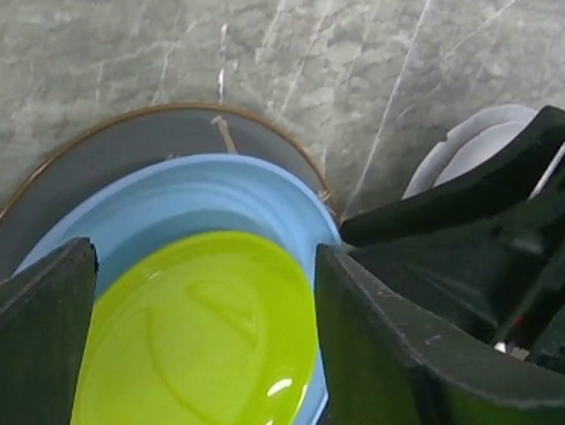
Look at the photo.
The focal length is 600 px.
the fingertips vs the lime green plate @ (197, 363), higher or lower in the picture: Higher
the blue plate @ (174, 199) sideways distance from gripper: Left: 1.9 cm
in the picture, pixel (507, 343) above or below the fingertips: Below
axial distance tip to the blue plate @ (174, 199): 8.2 cm
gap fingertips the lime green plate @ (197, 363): 15.8 cm
